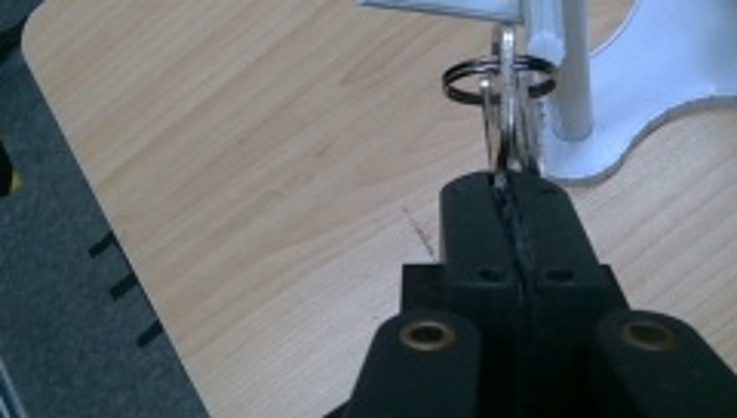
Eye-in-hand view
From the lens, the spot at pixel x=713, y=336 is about 28.9 centimeters away.
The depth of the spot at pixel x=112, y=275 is 115.2 centimeters.
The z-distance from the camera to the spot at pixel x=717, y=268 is 29.2 centimeters.
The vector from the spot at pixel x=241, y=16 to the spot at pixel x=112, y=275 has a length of 85.7 centimeters.
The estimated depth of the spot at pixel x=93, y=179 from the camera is 41.9 centimeters.
